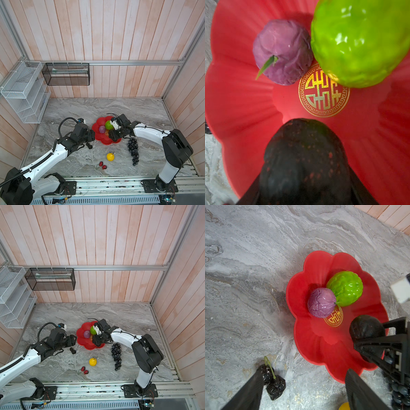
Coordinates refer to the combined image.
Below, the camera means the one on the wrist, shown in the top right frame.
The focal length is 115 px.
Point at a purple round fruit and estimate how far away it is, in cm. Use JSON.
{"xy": [283, 51], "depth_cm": 9.1}
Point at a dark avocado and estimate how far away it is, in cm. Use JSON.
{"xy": [305, 155], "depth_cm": 5.6}
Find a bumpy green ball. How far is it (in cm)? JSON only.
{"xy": [361, 44], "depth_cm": 6.1}
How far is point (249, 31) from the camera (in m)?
0.133
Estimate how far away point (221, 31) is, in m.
0.125
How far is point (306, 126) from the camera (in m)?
0.066
